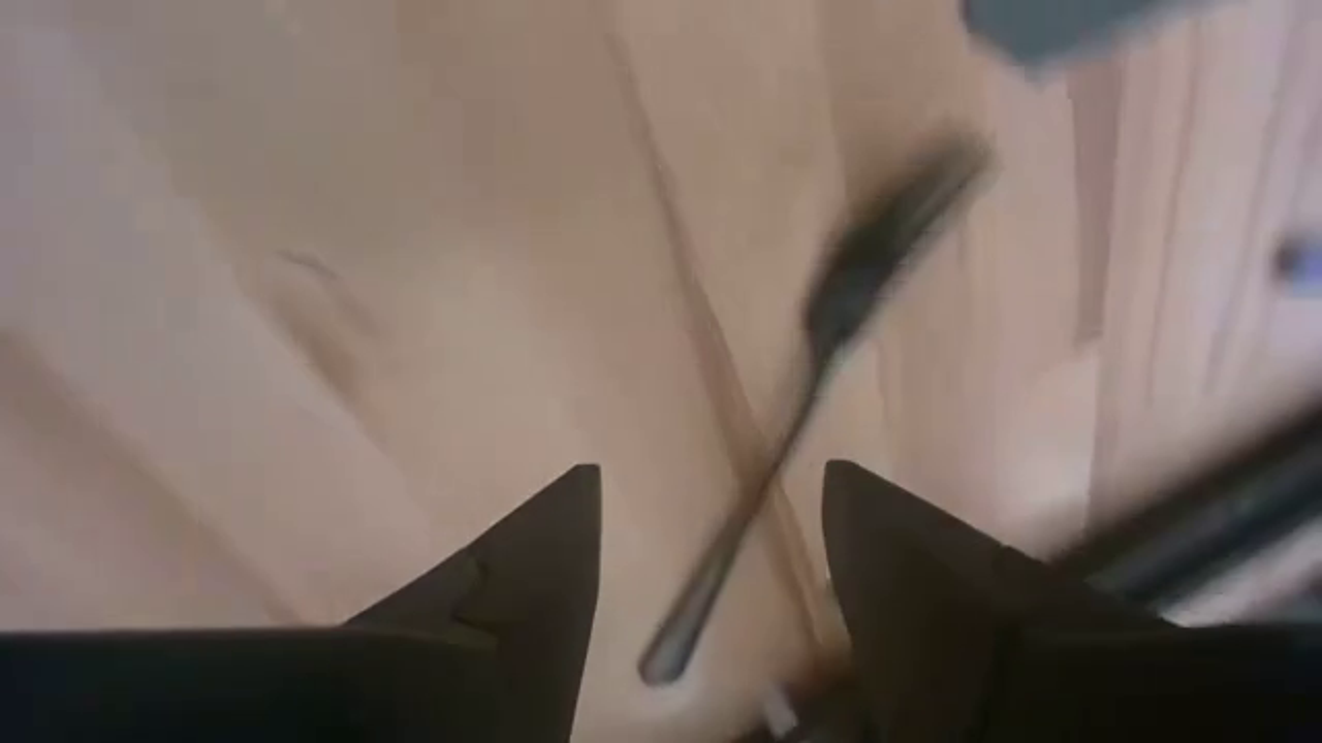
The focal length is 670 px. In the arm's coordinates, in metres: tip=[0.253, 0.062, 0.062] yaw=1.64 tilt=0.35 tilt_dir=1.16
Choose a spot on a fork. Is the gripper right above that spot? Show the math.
Fork: at (829, 353)
Going straight down, the gripper lands at: (604, 308)
Gap right in the image ≈ 0.069 m
Gap up in the image ≈ -0.024 m
Image right, in the arm's axes = (cos(yaw), sin(yaw)) = (cos(1.64), sin(1.64)) = (-0.069, 0.998)
Image up, in the arm's axes = (-sin(yaw), cos(yaw)) = (-0.998, -0.069)
Move = gap right · image right + gap up · image up = 0.069 · (-0.069, 0.998) + (-0.024) · (-0.998, -0.069) = (0.019, 0.071) m
Goal = tip + move = (0.253, 0.062) + (0.019, 0.071) = (0.272, 0.133) m
Length of the move = √(0.019² + 0.071²) = 0.073 m
Lined up (within 0.02 m)? 0.073 ≥ 0.02, so no
